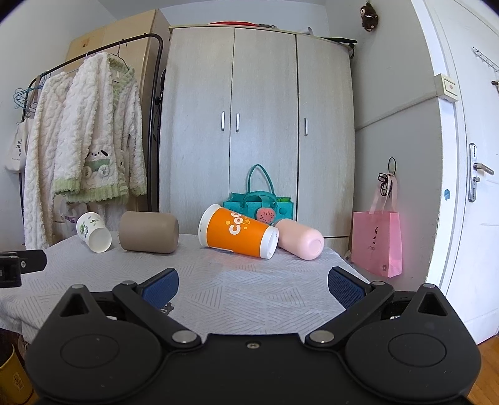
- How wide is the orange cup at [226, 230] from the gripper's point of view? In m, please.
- About 0.069 m
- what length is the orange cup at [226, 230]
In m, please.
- About 0.147 m
